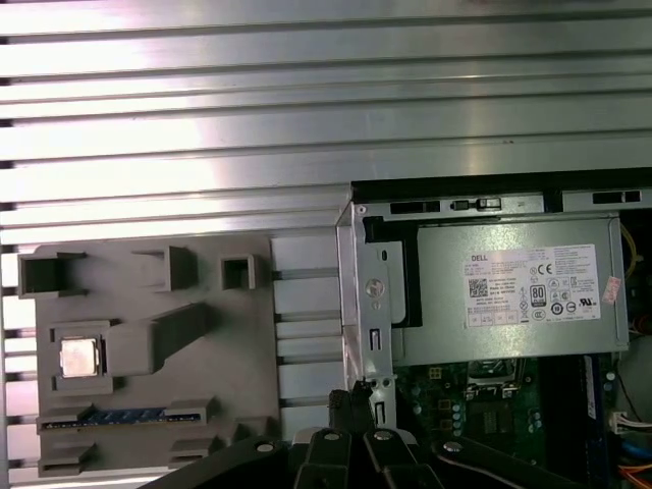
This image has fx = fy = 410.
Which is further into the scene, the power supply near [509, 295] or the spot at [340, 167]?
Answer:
the spot at [340, 167]
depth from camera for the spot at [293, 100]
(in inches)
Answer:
approx. 15.3 in
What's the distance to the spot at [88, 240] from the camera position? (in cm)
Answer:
approx. 38.1 cm
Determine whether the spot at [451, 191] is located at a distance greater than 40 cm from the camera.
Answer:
no
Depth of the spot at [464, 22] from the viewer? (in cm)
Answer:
approx. 39.2 cm
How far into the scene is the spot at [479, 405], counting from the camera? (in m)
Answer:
approx. 0.362 m
